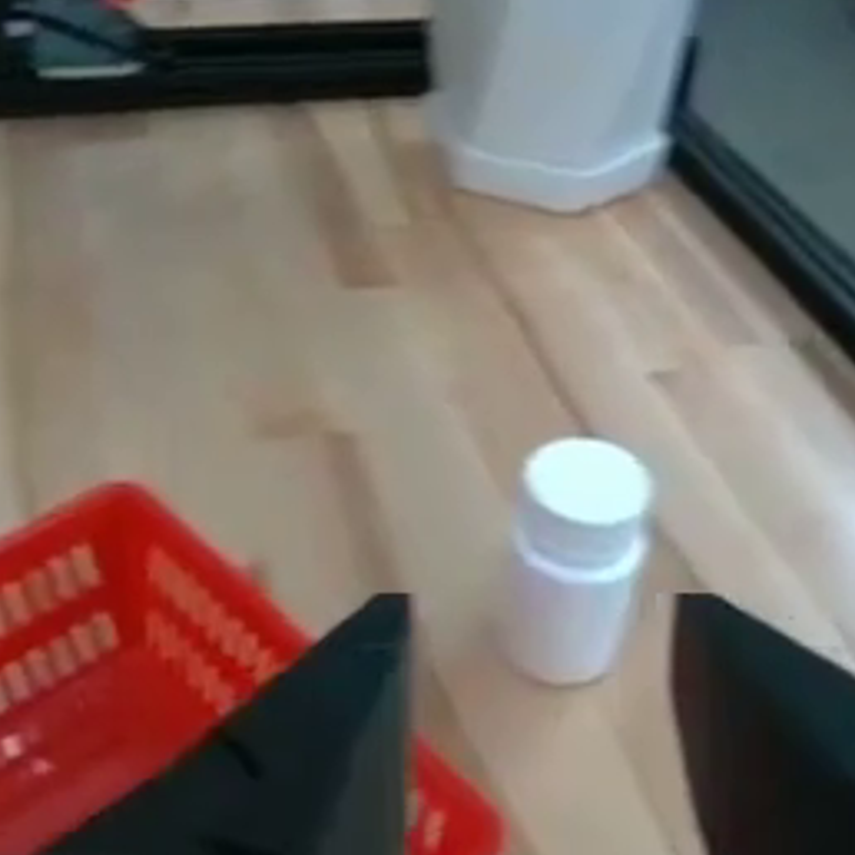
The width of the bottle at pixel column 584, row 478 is 4 cm.
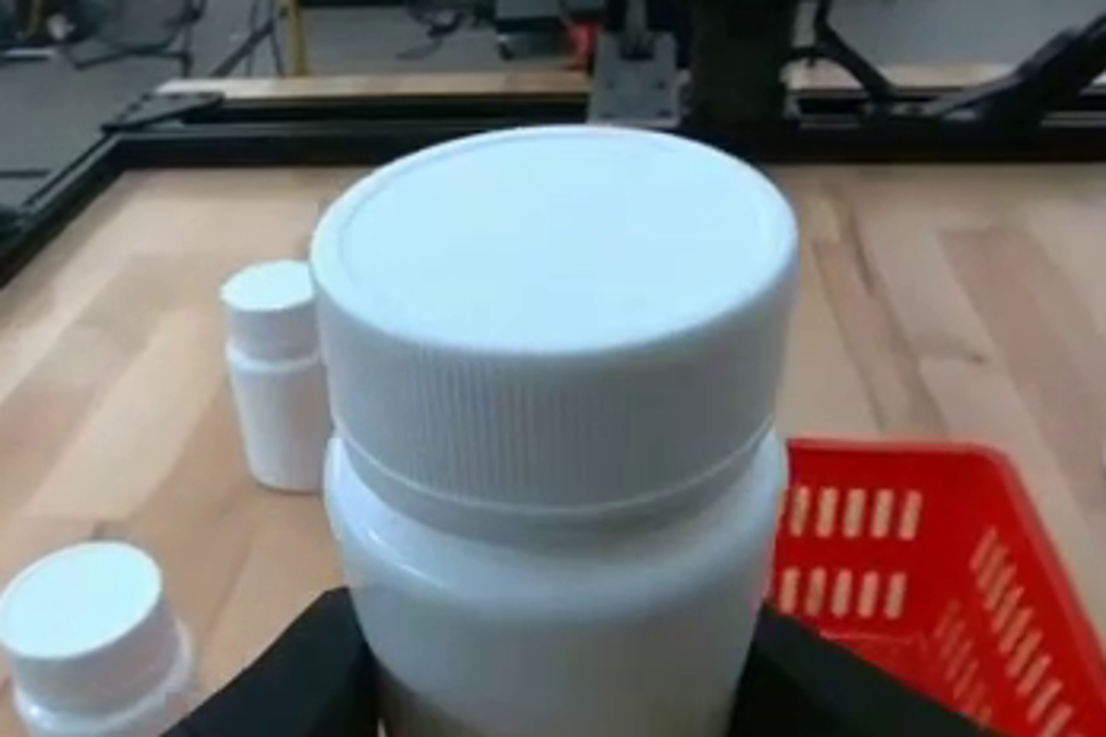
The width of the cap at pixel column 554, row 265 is 3 cm.
